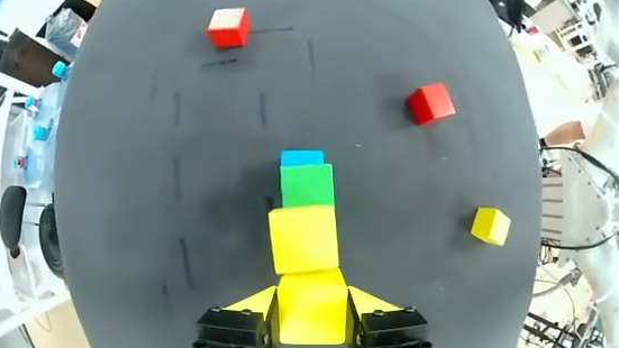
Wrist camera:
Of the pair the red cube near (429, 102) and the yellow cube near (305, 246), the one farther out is the red cube.
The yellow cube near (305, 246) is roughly 3.0 cm across.
